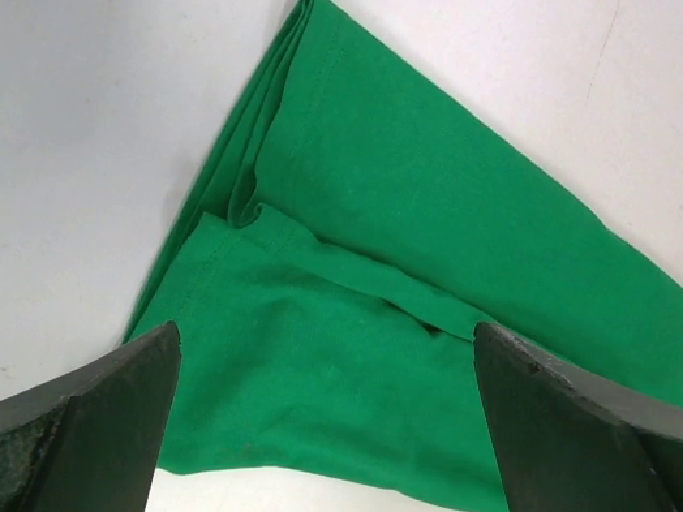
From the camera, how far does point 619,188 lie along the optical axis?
343 mm

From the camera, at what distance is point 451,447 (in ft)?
1.063

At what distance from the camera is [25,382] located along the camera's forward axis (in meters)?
0.209

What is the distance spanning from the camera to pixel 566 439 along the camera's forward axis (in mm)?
91

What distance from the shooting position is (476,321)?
30.8 cm

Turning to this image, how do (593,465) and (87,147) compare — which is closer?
(593,465)

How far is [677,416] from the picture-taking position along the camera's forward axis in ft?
0.261

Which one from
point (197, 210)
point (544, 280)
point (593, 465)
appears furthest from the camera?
point (544, 280)

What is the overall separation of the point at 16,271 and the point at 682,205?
0.424 m

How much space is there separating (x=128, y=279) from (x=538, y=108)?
24.2cm

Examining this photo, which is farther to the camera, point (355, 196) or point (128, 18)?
point (355, 196)

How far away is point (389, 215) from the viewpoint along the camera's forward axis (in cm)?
26.7

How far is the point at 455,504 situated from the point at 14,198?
1.053ft

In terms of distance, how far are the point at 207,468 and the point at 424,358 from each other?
0.442ft

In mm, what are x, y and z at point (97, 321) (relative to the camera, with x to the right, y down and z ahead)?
(-108, 28, 218)

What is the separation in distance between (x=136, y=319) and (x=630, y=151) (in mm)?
321

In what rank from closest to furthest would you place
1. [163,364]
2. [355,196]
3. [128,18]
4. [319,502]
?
[163,364]
[128,18]
[355,196]
[319,502]

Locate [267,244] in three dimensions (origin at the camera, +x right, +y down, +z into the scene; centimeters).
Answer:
(-3.5, -0.6, 23.3)

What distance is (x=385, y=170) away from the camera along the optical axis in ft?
0.855

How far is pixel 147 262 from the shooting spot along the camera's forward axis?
222 millimetres

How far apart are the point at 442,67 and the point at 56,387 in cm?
23.6

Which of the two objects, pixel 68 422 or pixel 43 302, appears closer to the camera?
pixel 68 422

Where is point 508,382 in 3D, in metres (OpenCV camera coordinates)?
(0.040, 0.030, 0.120)
